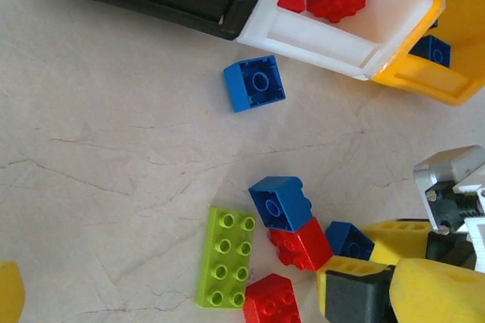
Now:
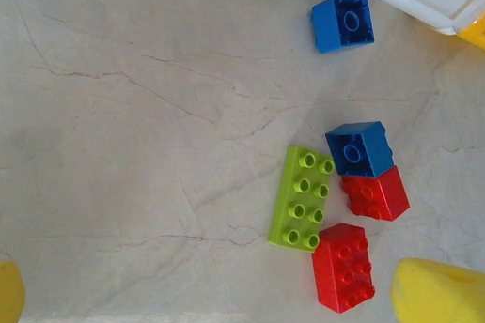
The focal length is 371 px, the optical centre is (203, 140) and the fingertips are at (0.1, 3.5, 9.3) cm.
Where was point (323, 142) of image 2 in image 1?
[247, 197]
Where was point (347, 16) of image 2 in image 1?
[255, 77]
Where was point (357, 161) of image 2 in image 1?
[278, 216]
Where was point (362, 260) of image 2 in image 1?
[289, 313]
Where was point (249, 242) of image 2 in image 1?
[175, 306]
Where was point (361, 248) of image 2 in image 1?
[287, 301]
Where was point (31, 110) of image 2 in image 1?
out of view
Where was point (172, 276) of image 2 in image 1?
out of view
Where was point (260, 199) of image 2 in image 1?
[184, 262]
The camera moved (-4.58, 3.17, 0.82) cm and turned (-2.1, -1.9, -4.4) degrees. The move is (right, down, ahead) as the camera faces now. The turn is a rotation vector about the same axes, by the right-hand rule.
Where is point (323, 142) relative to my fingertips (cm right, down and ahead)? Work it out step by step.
Match in image 1: (247, 197)
Lens distortion: small
Corrected for the turn = (247, 197) rotated by (2.1, 1.9, 4.4) degrees = (255, 187)
Disparity in x = 255 - 323 = -68 px
Pixels from centre = 255 - 203 = 52 px
Depth = (focal length * move right - pixels from centre * move ahead) / disparity = (371 * (-4.58) - 52 * 0.82) / (-68) = (-1699.18 - 42.64) / (-68) = -1741.82 / (-68) = 25.6 cm
Right of the camera = (x - centre x) * depth / focal length = (323 - 203) * 25.6 / 371 = 8.3 cm
Down from the camera = (y - centre y) * depth / focal length = (142 - 140) * 25.6 / 371 = 0.1 cm
From the fingertips = (right, down, depth) - fingertips = (8.3, 0.1, 25.6) - (0.1, 3.5, 9.3) = (8.2, -3.4, 16.3) cm
Between the fingers? no
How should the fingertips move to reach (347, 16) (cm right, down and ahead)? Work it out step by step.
Match in image 1: (255, 77)
Lens distortion: small
Corrected for the turn = (255, 77) rotated by (2.1, 1.9, 4.4) degrees = (273, 67)
Disparity in x = 273 - 347 = -74 px
Pixels from centre = 273 - 203 = 70 px
Depth = (focal length * move right - pixels from centre * move ahead) / disparity = (371 * (-4.58) - 70 * 0.82) / (-74) = (-1699.18 - 57.4) / (-74) = -1756.58 / (-74) = 23.7 cm
Right of the camera = (x - centre x) * depth / focal length = (347 - 203) * 23.7 / 371 = 9.2 cm
Down from the camera = (y - centre y) * depth / focal length = (16 - 140) * 23.7 / 371 = -7.9 cm
From the fingertips = (right, down, depth) - fingertips = (9.2, -7.9, 23.7) - (0.1, 3.5, 9.3) = (9.1, -11.4, 14.4) cm
Between the fingers? no
